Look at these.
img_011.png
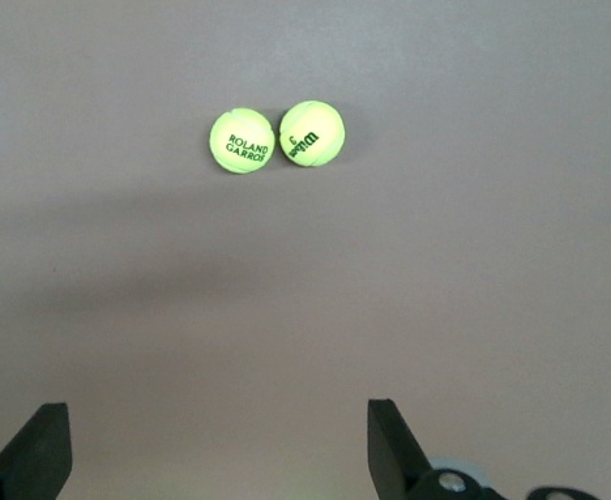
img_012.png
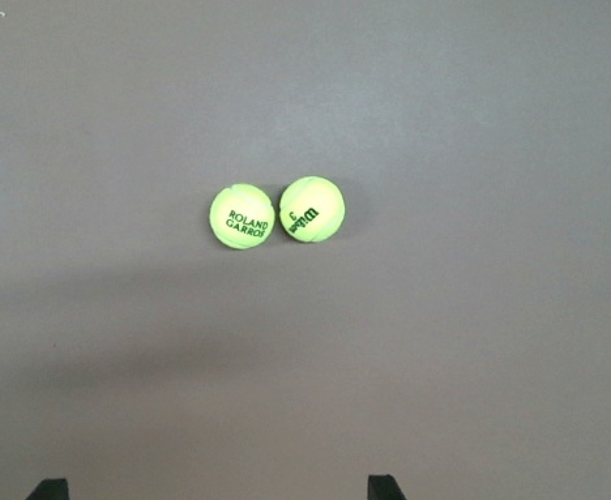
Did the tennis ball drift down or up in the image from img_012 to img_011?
up
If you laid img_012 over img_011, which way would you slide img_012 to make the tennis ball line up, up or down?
up
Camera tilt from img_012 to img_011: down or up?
down
